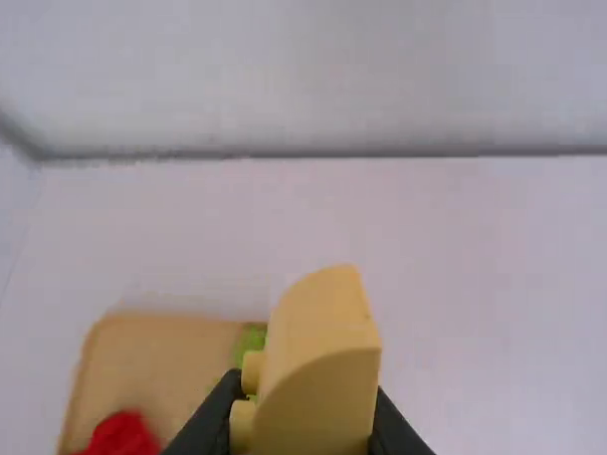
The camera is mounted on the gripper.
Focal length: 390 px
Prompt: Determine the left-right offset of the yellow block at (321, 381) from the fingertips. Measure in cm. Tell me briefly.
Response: Approximately 0.4 cm right.

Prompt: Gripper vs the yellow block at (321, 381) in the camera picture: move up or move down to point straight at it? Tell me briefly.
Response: Looks like up.

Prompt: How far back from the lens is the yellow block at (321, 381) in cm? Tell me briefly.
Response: That's 6.0 cm.

